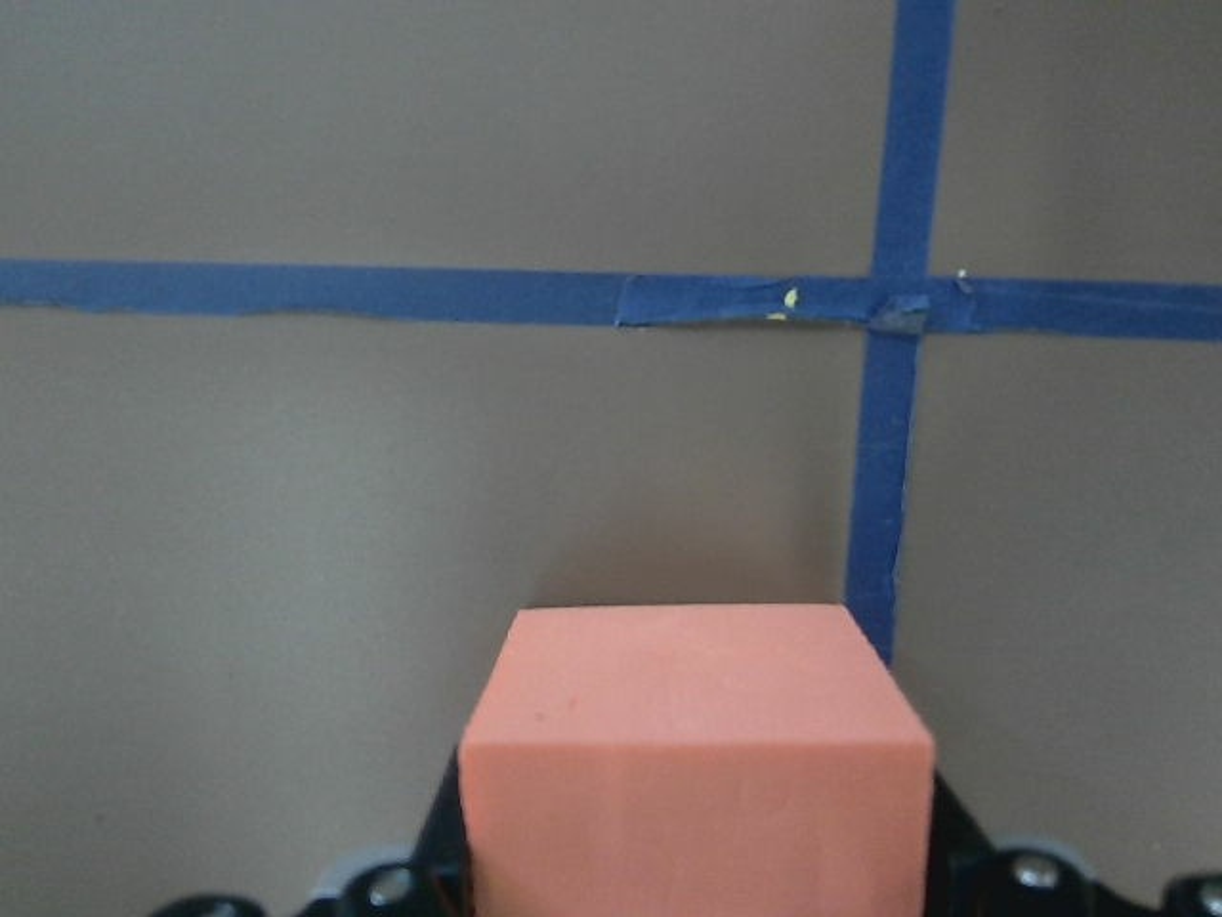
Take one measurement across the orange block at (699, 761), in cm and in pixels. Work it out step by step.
Real size ~ 6.0 cm
Opposite edges: (461, 761), (932, 761)
Size in pixels = 932 - 461 = 471 px
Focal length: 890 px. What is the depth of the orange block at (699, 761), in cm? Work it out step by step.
Distance from the camera = focal length * real size / size in pixels = 890 * 6.0 / 471 = 11.3 cm
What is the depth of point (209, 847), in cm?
18.6
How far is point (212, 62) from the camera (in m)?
0.165
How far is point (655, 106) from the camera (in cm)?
16.0
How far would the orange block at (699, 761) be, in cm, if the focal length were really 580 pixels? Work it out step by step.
Distance from the camera = focal length * real size / size in pixels = 580 * 6.0 / 471 = 7.4 cm
